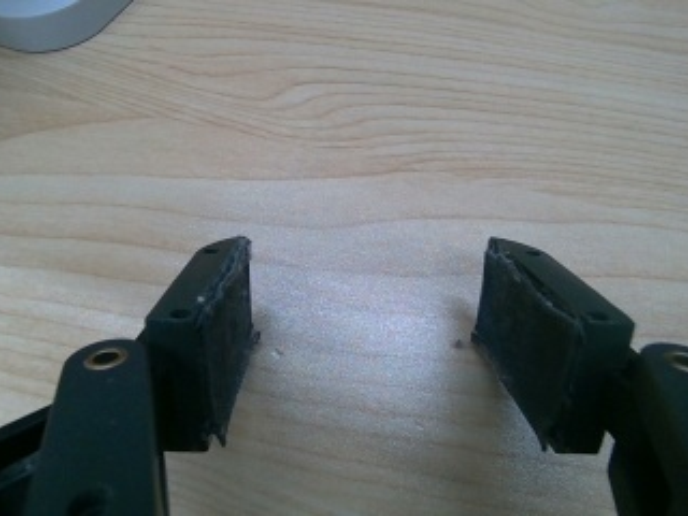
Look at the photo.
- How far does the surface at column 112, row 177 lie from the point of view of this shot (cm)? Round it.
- roughly 13 cm
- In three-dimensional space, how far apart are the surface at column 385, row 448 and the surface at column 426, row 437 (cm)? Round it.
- roughly 1 cm
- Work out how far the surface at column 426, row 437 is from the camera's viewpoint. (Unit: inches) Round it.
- roughly 4 in
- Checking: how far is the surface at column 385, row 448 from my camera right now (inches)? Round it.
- roughly 4 in
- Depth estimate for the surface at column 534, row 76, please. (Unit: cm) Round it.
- roughly 15 cm
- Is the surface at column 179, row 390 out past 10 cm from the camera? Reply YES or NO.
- NO
